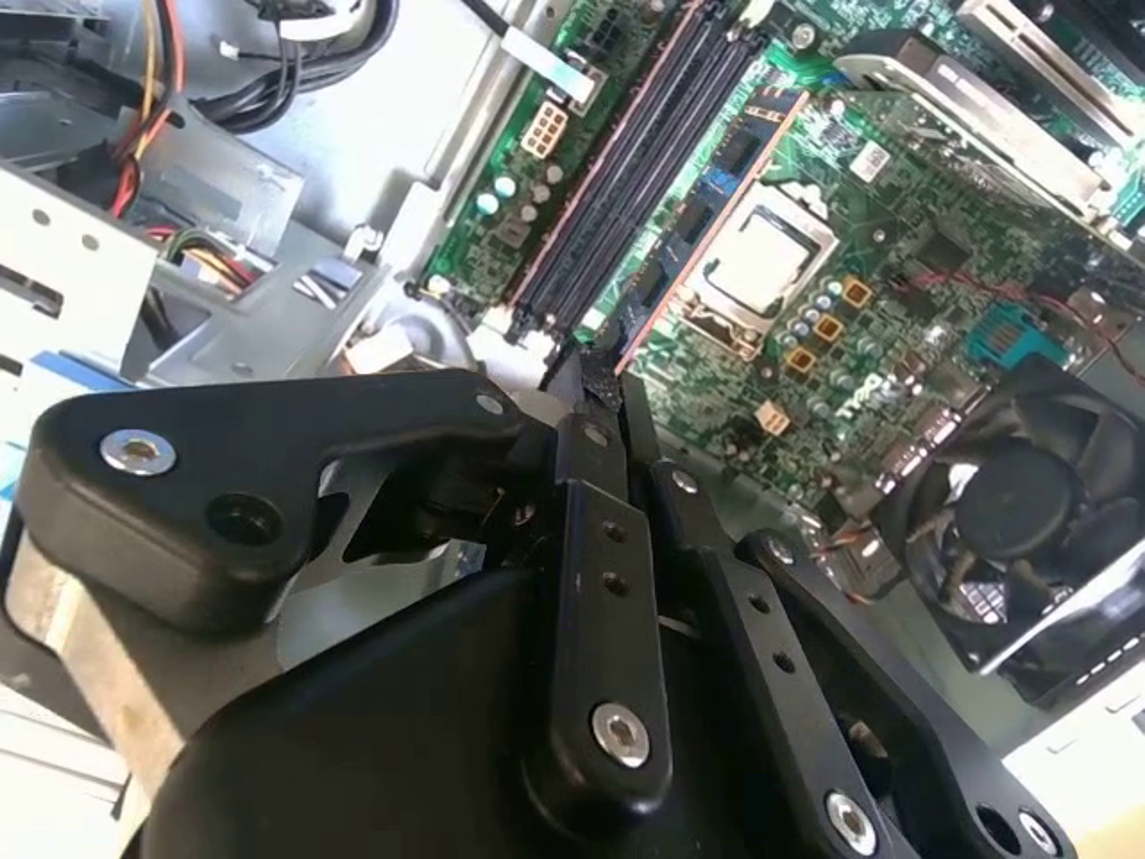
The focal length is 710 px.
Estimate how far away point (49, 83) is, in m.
0.233
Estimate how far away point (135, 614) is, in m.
0.066
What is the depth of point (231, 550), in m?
0.065
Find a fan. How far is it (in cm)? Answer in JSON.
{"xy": [1029, 519], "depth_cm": 24.2}
